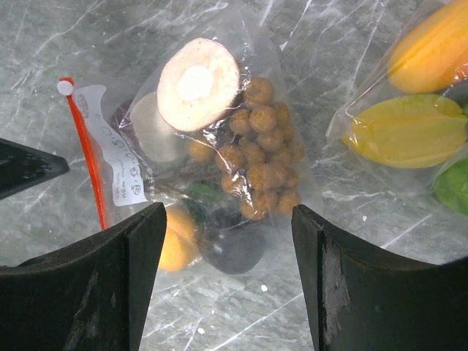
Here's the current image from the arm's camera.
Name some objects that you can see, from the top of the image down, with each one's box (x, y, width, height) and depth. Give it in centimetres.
1. yellow mango: [388, 0, 80, 94], 21.6 cm
2. clear plastic bag: [327, 0, 141, 197], 23.3 cm
3. clear plastic bag: [68, 6, 253, 269], 23.4 cm
4. white round slice: [156, 38, 84, 94], 23.3 cm
5. brown round fruit: [243, 77, 31, 31], 22.7 cm
6. yellow mango: [342, 94, 126, 74], 23.0 cm
7. brown round fruit: [273, 102, 17, 25], 23.3 cm
8. brown round fruit: [249, 105, 27, 28], 22.3 cm
9. brown round fruit: [229, 108, 23, 28], 22.6 cm
10. brown round fruit: [257, 128, 27, 24], 22.8 cm
11. brown round fruit: [188, 137, 28, 26], 24.3 cm
12. brown round fruit: [215, 145, 29, 29], 22.7 cm
13. brown round fruit: [247, 164, 28, 27], 22.6 cm
14. brown round fruit: [221, 174, 27, 23], 23.6 cm
15. brown round fruit: [276, 189, 25, 26], 24.2 cm
16. brown round fruit: [239, 200, 28, 21], 24.3 cm

